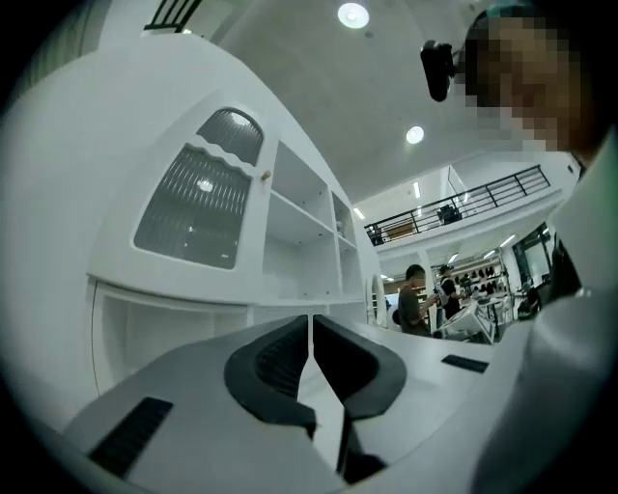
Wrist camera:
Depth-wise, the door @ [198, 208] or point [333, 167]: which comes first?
the door @ [198, 208]
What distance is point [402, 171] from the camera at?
about 4.55 m
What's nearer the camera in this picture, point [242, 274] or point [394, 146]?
point [242, 274]
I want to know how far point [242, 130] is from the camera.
about 0.38 m
